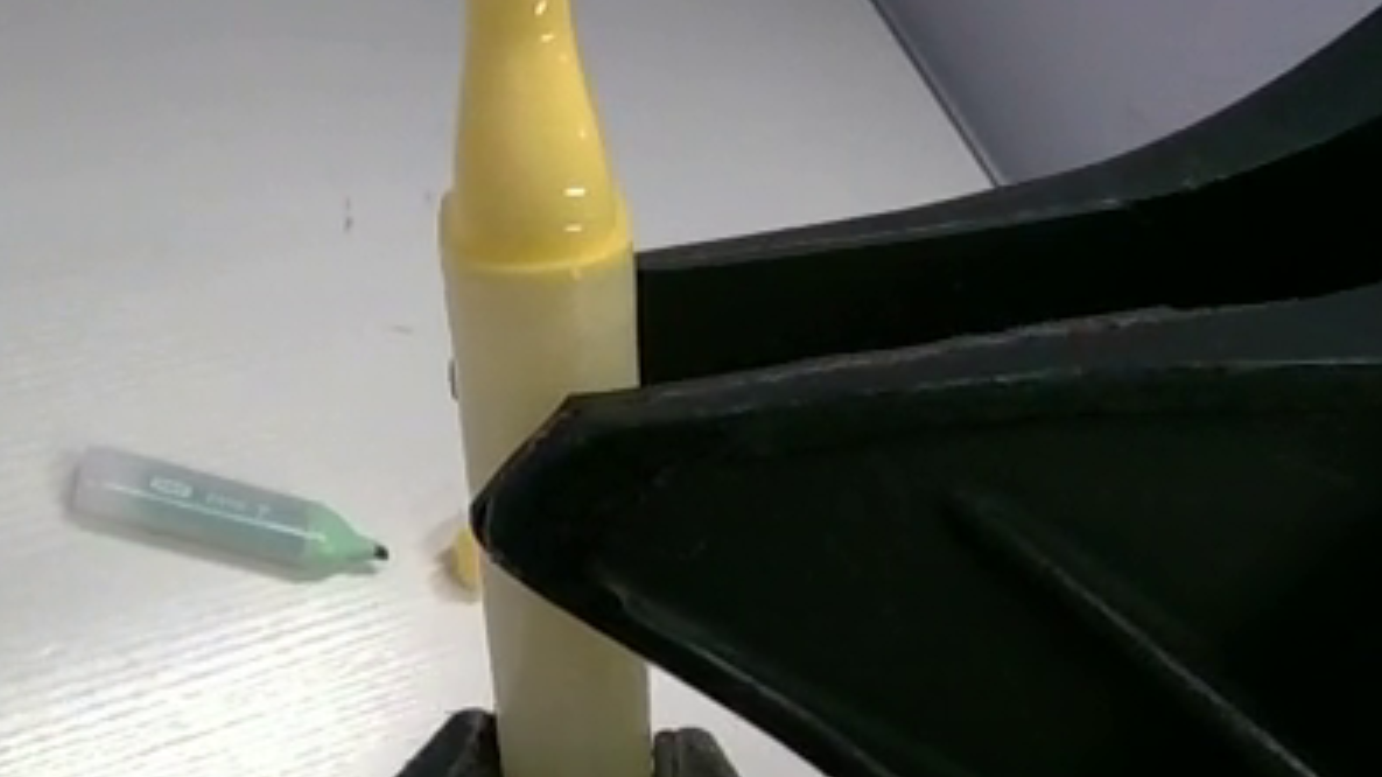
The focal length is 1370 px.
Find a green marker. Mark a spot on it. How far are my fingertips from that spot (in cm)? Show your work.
Where the fingertips would meet: at (582, 746), depth ~ 14.9 cm
Green marker: at (250, 523), depth ~ 45.0 cm
Forward = object depth - fingertip depth = 45.0 - 14.9 = 30.1 cm
Right of the fingertips ~ -12.1 cm
Down from the fingertips ~ -4.1 cm
Distance = sqrt(forward**2 + right**2 + down**2) = sqrt(30.1**2 + (-12.1)**2 + (-4.1)**2) = 32.7 cm
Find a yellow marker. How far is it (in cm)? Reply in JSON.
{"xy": [537, 243], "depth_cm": 9.9}
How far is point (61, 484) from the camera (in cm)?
43.2
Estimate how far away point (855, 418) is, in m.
0.100
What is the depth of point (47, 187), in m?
0.480
